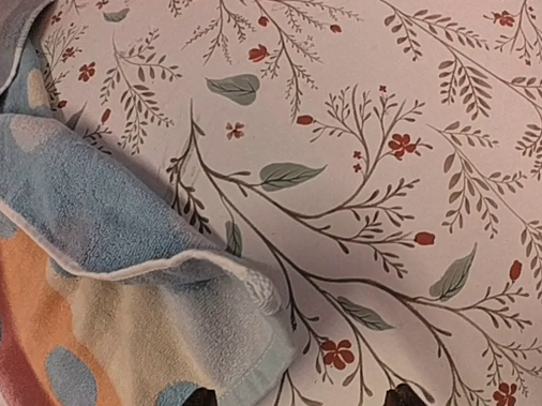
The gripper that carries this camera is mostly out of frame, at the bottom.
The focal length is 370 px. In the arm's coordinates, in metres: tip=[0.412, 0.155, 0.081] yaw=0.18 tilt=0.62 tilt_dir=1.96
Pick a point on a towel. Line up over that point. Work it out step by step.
Towel: pixel (107, 311)
Where the gripper would land: (322, 352)
Gap right in the image: about -0.122 m
Gap up in the image: about 0.015 m
Image right, in the arm's axes = (cos(yaw), sin(yaw)) = (cos(0.18), sin(0.18)) = (0.984, 0.179)
Image up, in the arm's axes = (-sin(yaw), cos(yaw)) = (-0.179, 0.984)
Move = gap right * image right + gap up * image up = -0.122 * (0.984, 0.179) + 0.015 * (-0.179, 0.984) = (-0.123, -0.007) m
New position = tip + move = (0.412, 0.155) + (-0.123, -0.007) = (0.289, 0.148) m
Length of the move = sqrt((-0.123)^2 + (-0.007)^2) = 0.123 m
Already lined up (within 0.02 m)? 0.123 >= 0.02, so no
